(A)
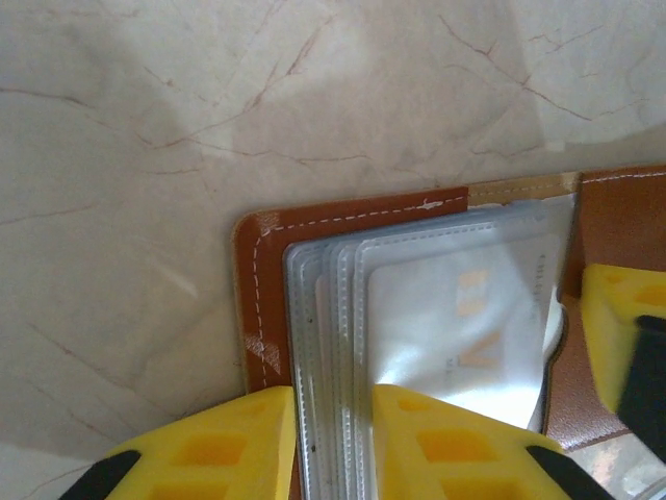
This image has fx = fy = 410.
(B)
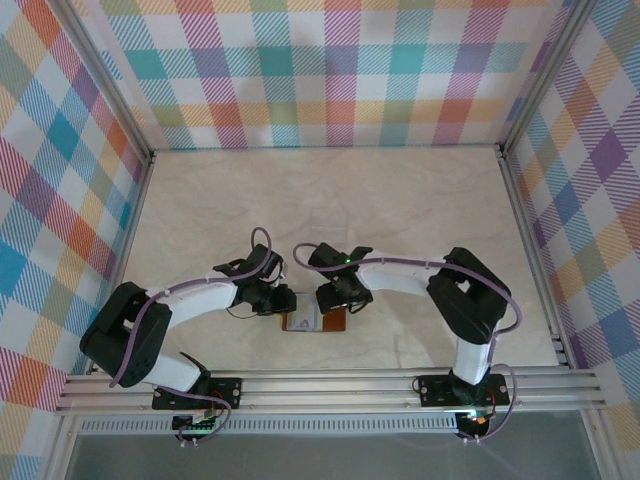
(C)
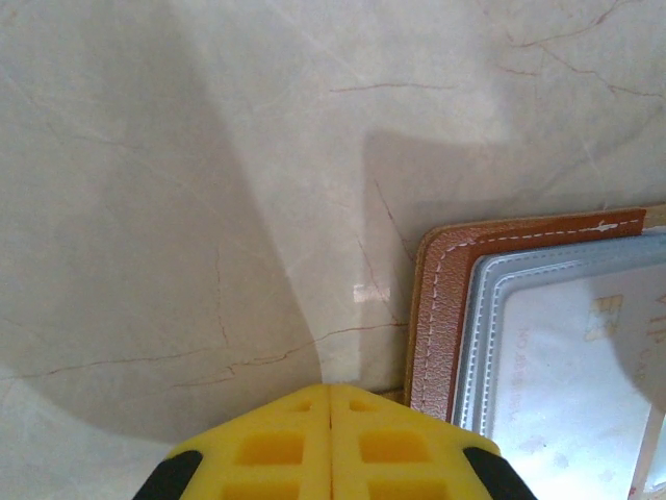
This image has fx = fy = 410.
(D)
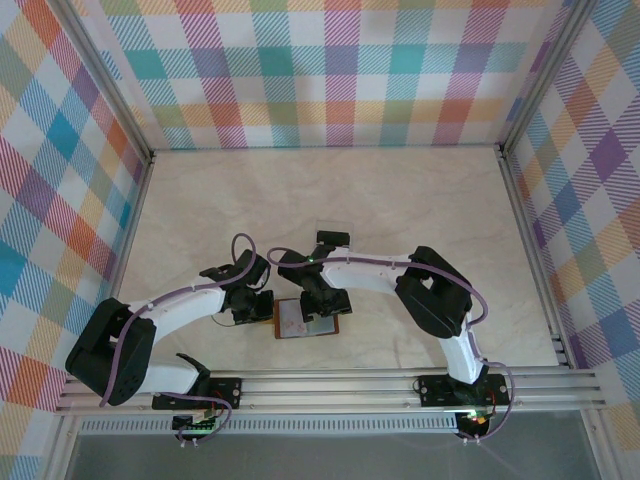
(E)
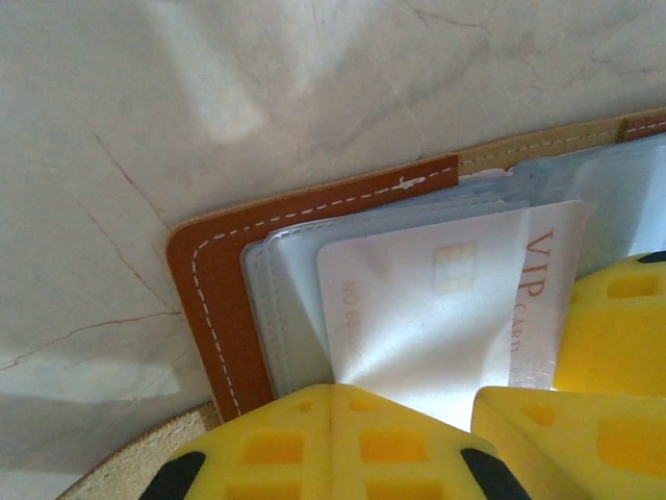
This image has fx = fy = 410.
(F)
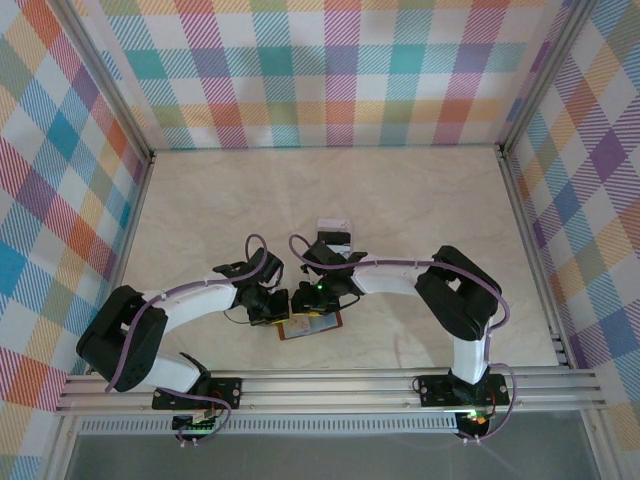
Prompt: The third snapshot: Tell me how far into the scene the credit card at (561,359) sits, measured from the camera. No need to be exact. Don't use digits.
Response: Ninety-eight millimetres.

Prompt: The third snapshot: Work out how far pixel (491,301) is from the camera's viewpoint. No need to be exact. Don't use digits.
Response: Eighty-six millimetres.

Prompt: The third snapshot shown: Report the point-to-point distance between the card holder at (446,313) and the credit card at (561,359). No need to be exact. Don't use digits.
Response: Thirty-five millimetres.

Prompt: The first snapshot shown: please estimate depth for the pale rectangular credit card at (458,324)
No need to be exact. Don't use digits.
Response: One hundred millimetres.

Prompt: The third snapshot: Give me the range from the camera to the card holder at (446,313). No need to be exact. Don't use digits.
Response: Eighty-eight millimetres.

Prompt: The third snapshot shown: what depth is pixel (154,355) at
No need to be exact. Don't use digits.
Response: Seventy-nine millimetres.

